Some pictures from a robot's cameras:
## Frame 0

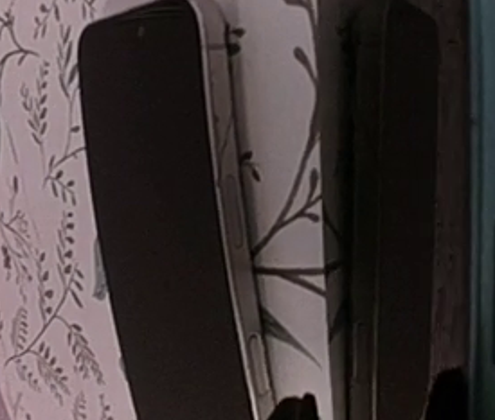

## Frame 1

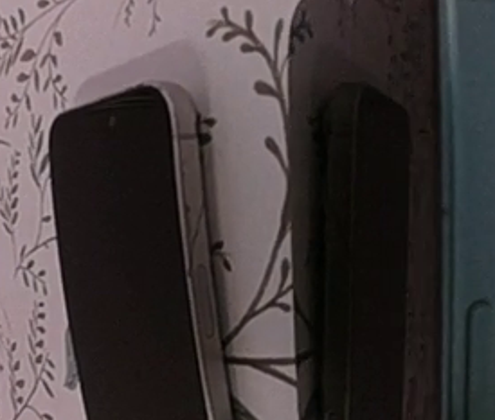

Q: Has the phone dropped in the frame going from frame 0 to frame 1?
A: yes
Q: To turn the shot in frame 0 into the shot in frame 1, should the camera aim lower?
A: no
